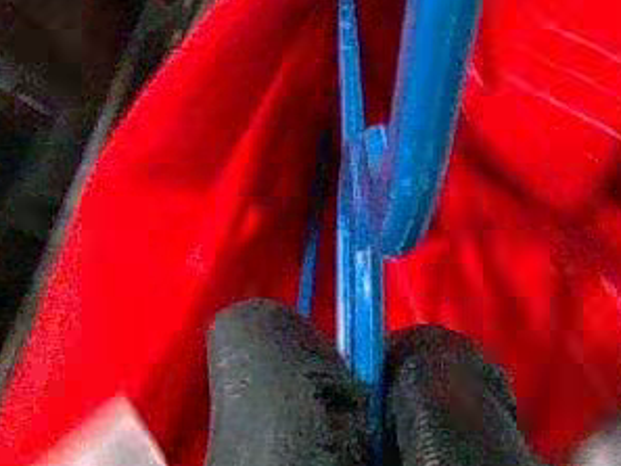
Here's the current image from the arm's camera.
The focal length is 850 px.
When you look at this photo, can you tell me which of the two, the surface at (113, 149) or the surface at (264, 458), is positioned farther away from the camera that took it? The surface at (113, 149).
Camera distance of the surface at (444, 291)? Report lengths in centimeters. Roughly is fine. About 20cm.
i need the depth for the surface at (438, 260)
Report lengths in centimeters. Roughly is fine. About 20cm.
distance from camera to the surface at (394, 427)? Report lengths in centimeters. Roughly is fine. About 8cm.
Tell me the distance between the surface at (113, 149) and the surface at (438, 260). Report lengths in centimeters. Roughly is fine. About 8cm.
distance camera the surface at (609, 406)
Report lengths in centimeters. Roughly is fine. About 21cm.
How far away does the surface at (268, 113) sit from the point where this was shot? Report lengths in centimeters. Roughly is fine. About 17cm.
